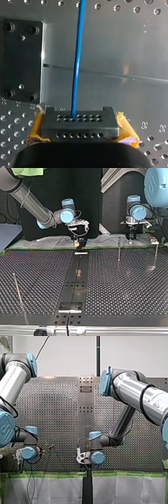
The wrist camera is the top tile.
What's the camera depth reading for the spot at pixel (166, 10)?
0.216 m

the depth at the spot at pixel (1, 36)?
0.252 m

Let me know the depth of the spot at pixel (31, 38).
0.242 m

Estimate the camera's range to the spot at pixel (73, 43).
0.240 m

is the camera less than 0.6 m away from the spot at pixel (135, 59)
Yes

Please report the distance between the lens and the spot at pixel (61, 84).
0.255 m

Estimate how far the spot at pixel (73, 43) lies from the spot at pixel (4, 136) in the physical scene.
0.161 m

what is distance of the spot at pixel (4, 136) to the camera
0.288 m

